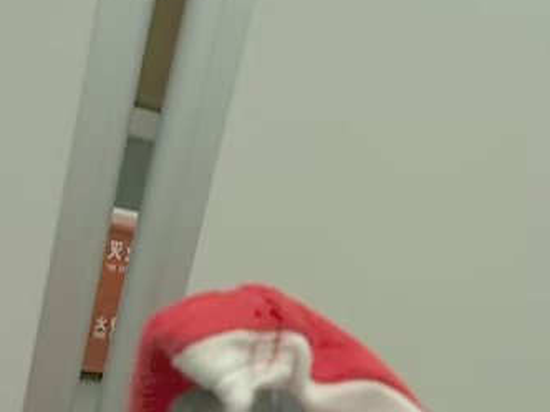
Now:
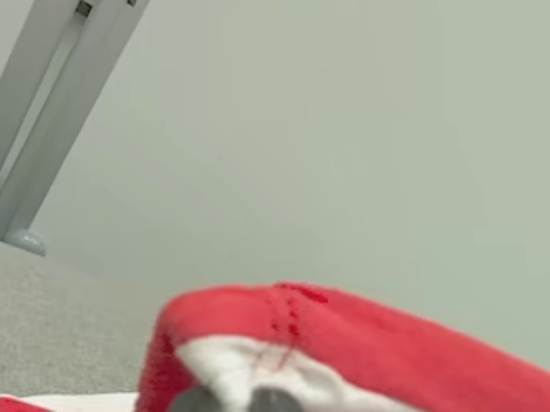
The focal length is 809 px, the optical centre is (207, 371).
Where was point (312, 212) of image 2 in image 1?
out of view
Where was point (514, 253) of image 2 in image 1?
out of view
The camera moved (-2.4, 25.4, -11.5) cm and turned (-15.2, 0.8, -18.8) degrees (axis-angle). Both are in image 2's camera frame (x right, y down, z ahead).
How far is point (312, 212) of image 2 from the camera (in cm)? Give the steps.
In image 1: out of view, so can't triangulate
Depth by eye ≈ 82.9 cm
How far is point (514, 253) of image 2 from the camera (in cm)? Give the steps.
In image 1: out of view, so can't triangulate
Depth by eye ≈ 92.9 cm
